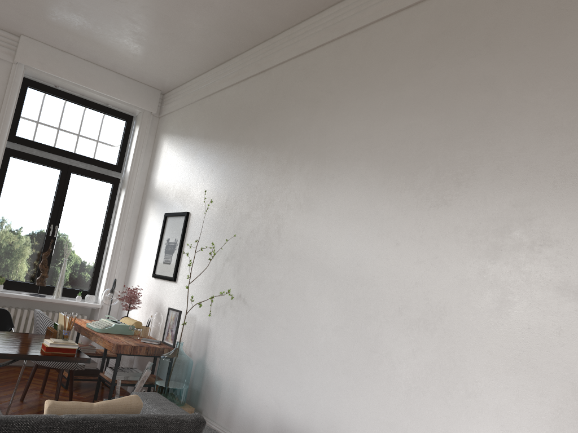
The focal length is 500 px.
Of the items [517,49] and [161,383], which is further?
[161,383]

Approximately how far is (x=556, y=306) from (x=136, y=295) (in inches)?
189

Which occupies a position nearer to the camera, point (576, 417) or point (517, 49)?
point (576, 417)

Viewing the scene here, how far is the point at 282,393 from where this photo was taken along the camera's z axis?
3829mm

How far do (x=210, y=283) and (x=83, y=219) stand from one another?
2803 millimetres

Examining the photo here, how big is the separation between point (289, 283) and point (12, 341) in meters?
2.17

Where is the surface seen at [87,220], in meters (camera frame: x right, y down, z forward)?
(-2.78, -0.09, 6.90)

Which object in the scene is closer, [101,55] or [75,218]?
[101,55]

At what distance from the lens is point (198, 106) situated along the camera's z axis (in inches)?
245

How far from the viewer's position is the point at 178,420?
8.07ft

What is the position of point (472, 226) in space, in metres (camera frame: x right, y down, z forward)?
(1.05, -0.01, 2.85)

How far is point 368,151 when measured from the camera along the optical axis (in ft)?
12.0

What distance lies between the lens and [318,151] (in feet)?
13.5

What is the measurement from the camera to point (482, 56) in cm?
305

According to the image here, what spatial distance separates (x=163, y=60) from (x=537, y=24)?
4.49 m

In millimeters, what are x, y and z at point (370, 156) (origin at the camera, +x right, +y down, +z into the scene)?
(592, -516, 3633)

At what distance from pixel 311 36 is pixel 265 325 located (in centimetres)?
260

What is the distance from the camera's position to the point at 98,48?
239 inches

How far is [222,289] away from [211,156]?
164 cm

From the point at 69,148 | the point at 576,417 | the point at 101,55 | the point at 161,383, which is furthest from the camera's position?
the point at 69,148

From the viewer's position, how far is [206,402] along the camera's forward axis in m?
4.63

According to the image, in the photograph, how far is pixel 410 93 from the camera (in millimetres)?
3456

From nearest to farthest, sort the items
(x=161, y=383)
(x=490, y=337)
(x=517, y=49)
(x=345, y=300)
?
(x=490, y=337) → (x=517, y=49) → (x=345, y=300) → (x=161, y=383)
